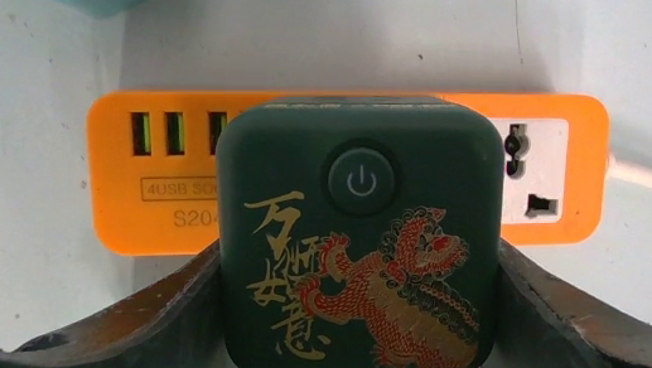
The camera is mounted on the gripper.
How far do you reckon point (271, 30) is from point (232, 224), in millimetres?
94 millimetres
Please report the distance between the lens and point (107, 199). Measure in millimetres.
149 millimetres
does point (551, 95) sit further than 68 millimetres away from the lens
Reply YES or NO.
YES
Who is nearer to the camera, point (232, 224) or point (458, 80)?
Point (232, 224)
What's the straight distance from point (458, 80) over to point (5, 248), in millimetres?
155 millimetres
